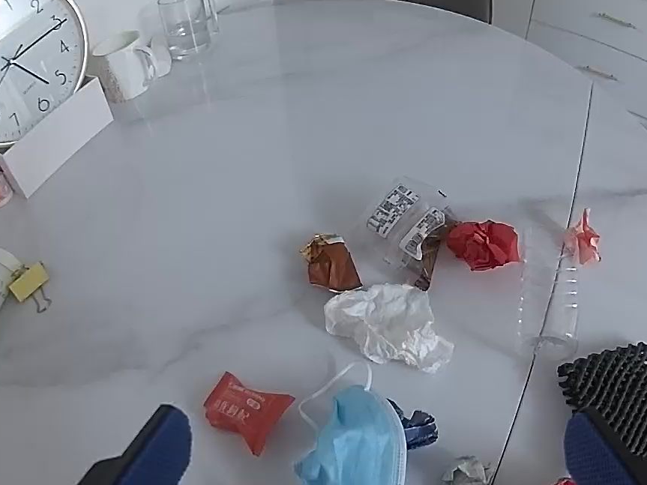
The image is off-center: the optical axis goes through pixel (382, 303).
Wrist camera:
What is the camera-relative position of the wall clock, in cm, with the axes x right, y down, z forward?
-49.9, -37.9, 44.5
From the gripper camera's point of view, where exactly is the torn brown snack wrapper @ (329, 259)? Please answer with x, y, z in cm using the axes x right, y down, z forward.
-4.6, -3.0, 43.6
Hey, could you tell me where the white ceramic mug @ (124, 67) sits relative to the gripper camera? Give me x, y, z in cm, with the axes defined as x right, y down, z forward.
-40.3, -35.8, 59.3
